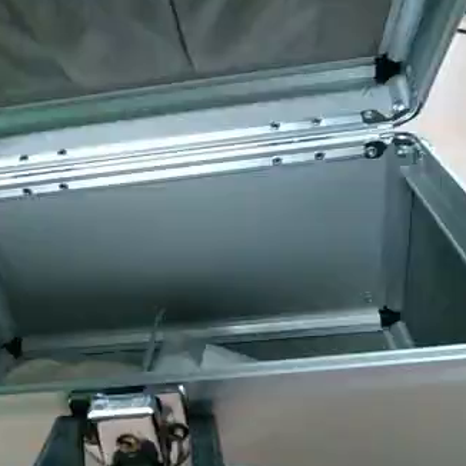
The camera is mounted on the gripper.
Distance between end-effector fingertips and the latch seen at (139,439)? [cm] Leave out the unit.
1.3

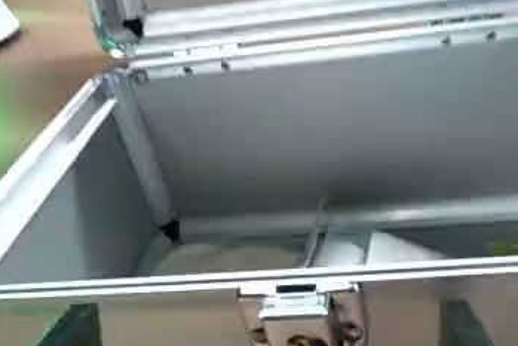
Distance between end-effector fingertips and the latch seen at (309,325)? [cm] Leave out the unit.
1.3

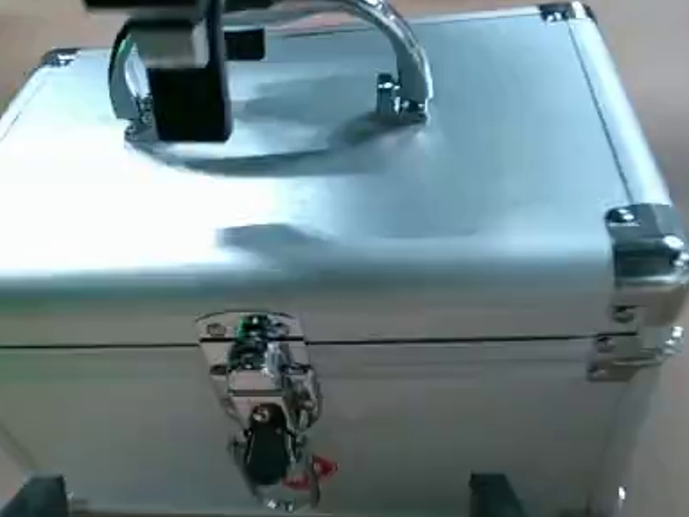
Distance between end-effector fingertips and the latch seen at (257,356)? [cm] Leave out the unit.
5.7

